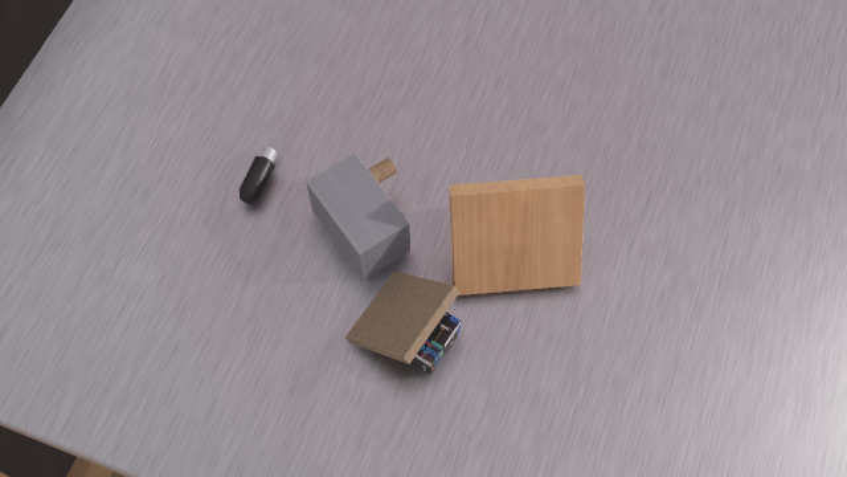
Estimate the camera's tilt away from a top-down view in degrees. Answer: 25
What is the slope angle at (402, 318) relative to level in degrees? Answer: 38
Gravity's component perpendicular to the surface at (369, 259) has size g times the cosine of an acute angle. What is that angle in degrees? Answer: 90
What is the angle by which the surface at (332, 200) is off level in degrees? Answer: 0
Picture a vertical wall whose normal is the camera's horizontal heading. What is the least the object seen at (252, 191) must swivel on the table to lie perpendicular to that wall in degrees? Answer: 20
